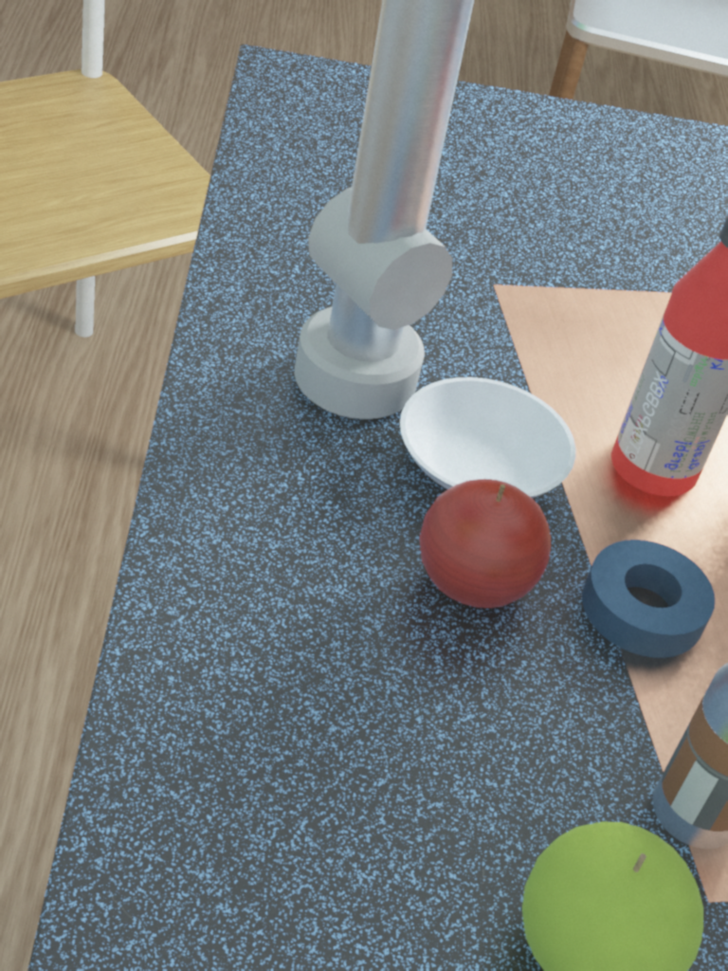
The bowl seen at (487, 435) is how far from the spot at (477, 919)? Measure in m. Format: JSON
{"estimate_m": 0.322}
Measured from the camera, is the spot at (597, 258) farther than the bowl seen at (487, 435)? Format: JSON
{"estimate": true}
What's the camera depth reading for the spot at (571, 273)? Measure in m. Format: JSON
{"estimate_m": 1.003}
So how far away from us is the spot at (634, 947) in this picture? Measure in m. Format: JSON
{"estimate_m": 0.556}
